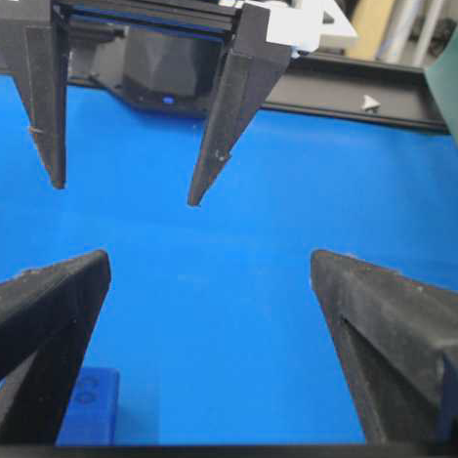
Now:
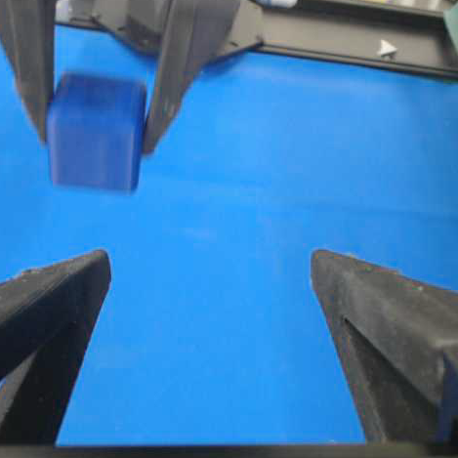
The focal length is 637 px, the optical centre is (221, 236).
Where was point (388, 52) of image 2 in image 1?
[371, 106]
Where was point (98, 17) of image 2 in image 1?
[96, 75]
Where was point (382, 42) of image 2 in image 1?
[365, 97]
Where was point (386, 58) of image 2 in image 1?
[370, 112]
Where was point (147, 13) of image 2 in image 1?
[143, 71]
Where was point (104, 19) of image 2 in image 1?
[101, 77]
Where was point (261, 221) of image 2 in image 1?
[252, 267]
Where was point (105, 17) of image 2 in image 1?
[103, 75]
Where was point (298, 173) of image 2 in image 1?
[287, 221]
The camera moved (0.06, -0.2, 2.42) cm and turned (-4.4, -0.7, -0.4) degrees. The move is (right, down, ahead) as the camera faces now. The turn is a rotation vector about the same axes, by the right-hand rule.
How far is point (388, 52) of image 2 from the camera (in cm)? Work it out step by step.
Match in image 1: (371, 106)
Lens distortion: small
Without the rotation = (371, 106) rotated by (4.4, 0.7, 0.4) degrees = (383, 55)
Parallax in x = 383 - 388 = -5 px, too small to triangulate
Estimated depth ~ 76.5 cm
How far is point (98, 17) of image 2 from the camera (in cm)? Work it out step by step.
Match in image 1: (96, 75)
Lens distortion: small
Without the rotation = (96, 75) rotated by (4.4, 0.7, 0.4) degrees = (103, 21)
Parallax in x = 103 - 98 = 5 px, too small to triangulate
Estimated depth ~ 70.3 cm
